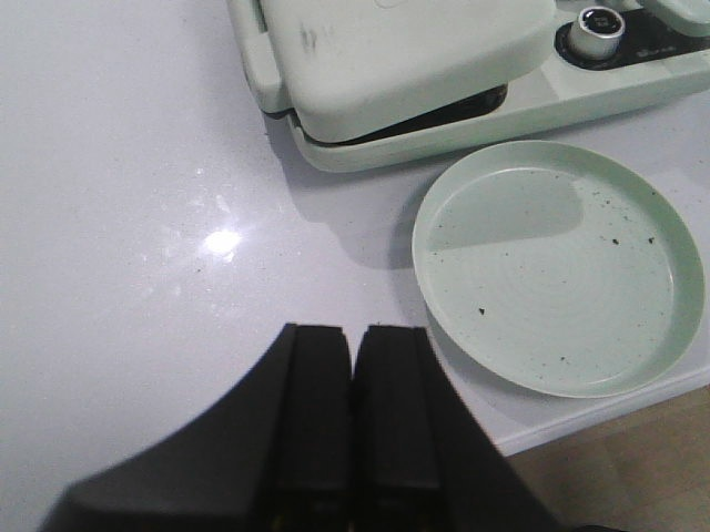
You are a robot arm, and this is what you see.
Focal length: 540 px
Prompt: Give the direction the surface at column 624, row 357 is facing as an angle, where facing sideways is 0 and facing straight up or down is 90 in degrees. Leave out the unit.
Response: 89

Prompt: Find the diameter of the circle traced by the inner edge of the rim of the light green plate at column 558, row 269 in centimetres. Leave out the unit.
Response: 16.9

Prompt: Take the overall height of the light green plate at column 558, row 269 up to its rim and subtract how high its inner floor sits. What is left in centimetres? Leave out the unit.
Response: 1.5

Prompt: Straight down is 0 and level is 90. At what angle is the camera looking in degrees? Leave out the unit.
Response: 26

